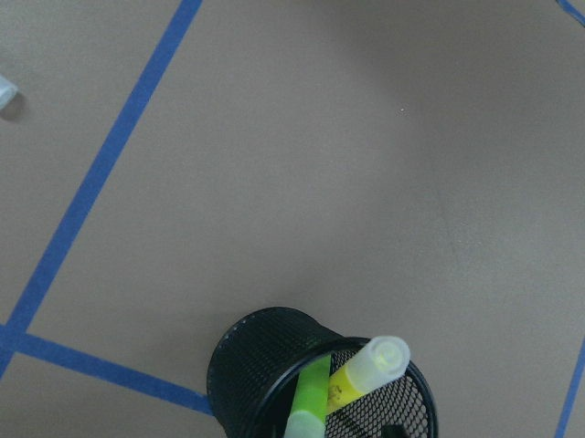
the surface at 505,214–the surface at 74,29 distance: 31.4 cm
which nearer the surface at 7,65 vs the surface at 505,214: the surface at 7,65
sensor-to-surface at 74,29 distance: 22.4 cm
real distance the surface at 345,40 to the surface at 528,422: 32.0 cm
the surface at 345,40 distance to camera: 28.0 cm
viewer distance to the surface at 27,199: 21.5 cm
